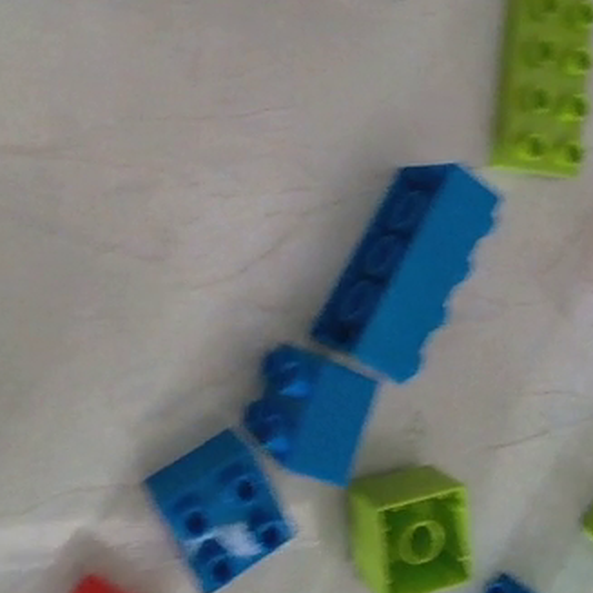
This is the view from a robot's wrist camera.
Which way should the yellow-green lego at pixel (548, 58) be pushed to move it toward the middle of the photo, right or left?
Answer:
Left.
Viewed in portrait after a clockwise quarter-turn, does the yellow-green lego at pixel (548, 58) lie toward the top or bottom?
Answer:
Bottom.
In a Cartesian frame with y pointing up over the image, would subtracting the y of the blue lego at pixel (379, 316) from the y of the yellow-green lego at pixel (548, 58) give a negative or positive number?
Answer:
Positive.
